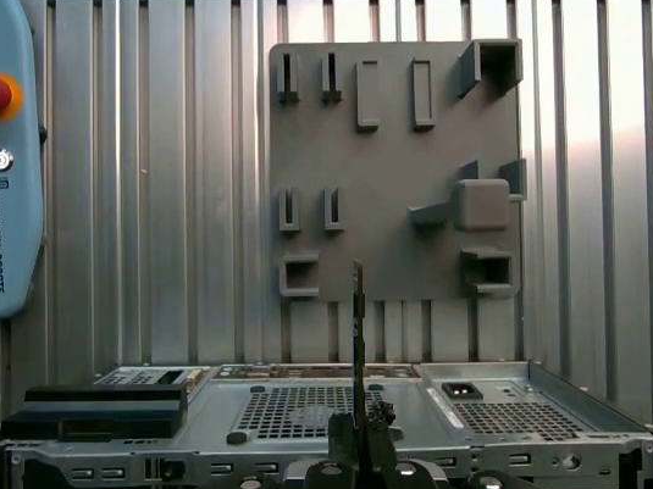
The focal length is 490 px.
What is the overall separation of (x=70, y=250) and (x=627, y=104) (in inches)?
19.37

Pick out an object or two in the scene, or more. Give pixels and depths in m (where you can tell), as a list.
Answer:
- grey fixture plate [396,168]: 0.402 m
- open computer case [328,412]
- ribbed metal table [159,179]: 0.405 m

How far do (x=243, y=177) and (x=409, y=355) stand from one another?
0.204 m

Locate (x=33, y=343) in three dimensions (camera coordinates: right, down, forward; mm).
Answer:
(-245, 83, 404)

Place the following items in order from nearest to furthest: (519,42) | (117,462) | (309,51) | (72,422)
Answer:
(117,462) < (72,422) < (519,42) < (309,51)

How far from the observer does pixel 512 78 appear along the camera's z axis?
0.377 m

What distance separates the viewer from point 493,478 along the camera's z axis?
11.1 centimetres

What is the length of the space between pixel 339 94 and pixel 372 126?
1.45 inches

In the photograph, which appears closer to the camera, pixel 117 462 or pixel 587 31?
pixel 117 462

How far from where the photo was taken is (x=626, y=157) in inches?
16.15

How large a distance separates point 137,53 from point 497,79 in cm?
30.6

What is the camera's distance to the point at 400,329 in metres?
0.410

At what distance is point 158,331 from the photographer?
0.405 meters

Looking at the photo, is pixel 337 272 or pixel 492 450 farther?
pixel 337 272

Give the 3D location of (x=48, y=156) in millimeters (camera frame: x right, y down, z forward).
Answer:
(-235, -74, 404)

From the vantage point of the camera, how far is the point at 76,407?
26.7 cm

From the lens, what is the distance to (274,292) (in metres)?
0.406

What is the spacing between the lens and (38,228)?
0.376 meters
